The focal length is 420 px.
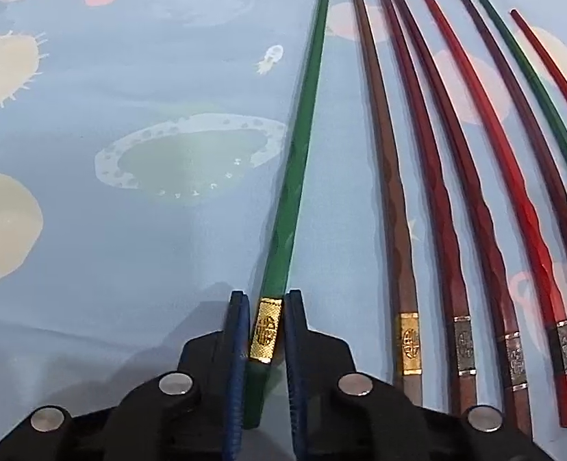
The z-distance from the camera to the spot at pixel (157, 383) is 7.8 centimeters.
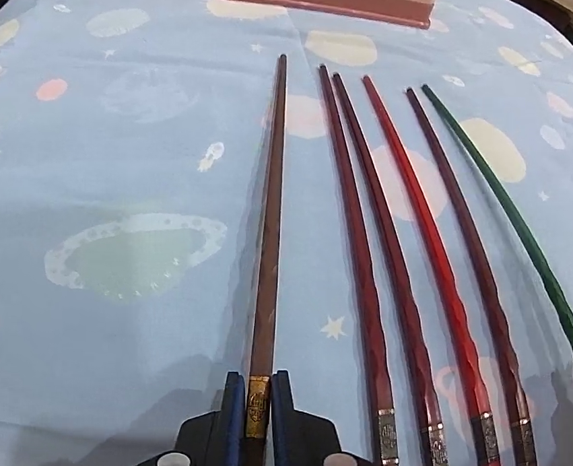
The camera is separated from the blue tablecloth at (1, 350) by 12.2 centimeters.
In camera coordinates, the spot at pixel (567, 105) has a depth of 30.7 centimeters.
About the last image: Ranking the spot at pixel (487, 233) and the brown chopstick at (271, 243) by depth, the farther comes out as the spot at pixel (487, 233).
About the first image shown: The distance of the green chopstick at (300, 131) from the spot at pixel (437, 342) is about 9.2 centimeters.
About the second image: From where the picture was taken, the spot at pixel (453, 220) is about 19.4 centimeters away.
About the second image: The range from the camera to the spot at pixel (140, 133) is 19.1 centimeters.
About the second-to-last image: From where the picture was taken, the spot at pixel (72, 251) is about 13.2 centimeters away.
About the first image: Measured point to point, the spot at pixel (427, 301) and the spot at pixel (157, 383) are 9.2 centimeters apart.
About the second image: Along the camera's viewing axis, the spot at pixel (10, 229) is 15.0 centimeters out.
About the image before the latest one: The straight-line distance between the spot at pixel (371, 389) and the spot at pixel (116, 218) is 10.3 centimeters.
